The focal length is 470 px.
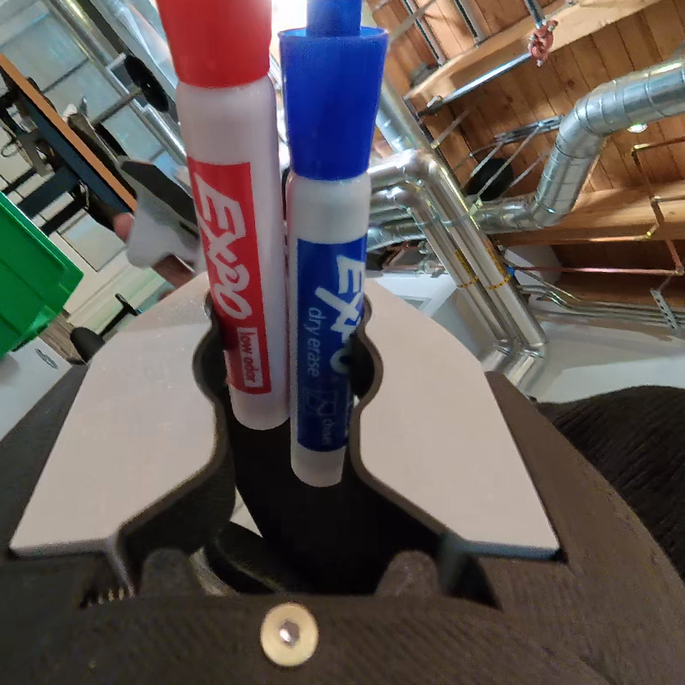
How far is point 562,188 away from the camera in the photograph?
95.95 inches

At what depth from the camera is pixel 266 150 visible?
80 millimetres

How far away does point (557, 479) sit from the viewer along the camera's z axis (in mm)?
76

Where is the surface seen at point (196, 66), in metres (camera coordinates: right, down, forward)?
(-0.023, -0.043, 0.068)

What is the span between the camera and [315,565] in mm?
377

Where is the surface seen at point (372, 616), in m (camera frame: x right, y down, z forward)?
(0.003, 0.029, 0.054)

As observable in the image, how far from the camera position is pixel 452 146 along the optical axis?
3.55 metres

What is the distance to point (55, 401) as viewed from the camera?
81 millimetres

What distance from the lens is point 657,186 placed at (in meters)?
2.85

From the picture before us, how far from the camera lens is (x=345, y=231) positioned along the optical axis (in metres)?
0.09

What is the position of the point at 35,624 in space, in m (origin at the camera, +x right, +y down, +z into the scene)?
(-0.035, 0.032, 0.053)

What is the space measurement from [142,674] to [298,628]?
0.054 feet

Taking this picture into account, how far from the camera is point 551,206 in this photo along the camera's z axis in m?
2.57
